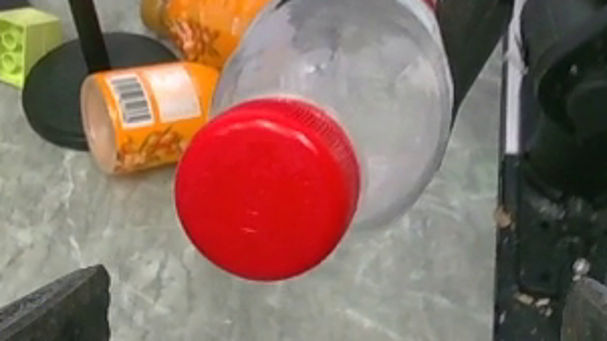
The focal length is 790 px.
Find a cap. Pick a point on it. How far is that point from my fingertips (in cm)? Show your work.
Where the fingertips would meet: at (335, 294), depth ≈ 14.9 cm
Cap: at (269, 188), depth ≈ 13.3 cm
Forward = object depth − fingertip depth = 13.3 − 14.9 = -1.6 cm
Right of the fingertips ≈ -1.0 cm
Down from the fingertips ≈ -2.0 cm
Straight-line distance = √(forward² + right² + down²) = √((-1.6)² + (-1.0)² + (-2.0)²) = 2.7 cm
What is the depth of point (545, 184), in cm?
50.4
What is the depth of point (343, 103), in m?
0.173
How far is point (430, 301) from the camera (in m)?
0.471
